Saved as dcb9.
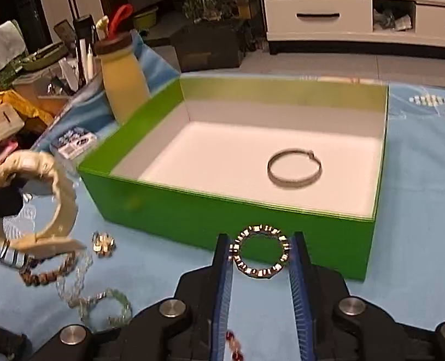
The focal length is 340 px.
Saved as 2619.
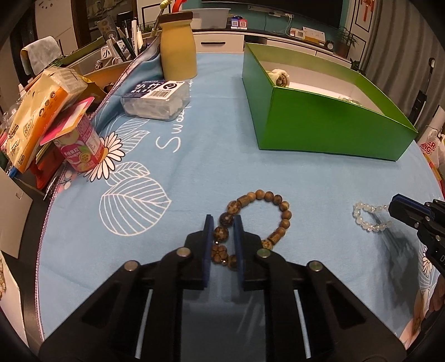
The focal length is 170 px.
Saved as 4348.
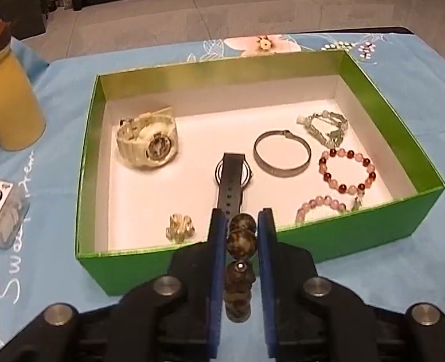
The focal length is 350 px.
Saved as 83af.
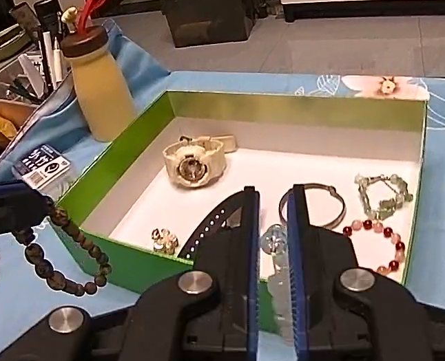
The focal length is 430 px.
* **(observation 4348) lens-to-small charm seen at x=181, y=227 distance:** 0.292 m
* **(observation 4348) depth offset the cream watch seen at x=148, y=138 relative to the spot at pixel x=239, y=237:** 0.192 m
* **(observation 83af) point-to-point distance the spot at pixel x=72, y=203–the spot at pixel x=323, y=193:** 0.223 m
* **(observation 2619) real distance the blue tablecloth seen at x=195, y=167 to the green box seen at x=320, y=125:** 0.131 m
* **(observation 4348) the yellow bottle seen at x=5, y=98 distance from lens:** 0.320 m
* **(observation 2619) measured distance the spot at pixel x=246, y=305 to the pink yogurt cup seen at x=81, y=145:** 0.209 m
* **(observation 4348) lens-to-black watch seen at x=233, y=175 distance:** 0.305 m
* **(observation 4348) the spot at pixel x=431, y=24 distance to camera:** 1.526 m
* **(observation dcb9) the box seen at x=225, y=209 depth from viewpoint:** 0.246 m
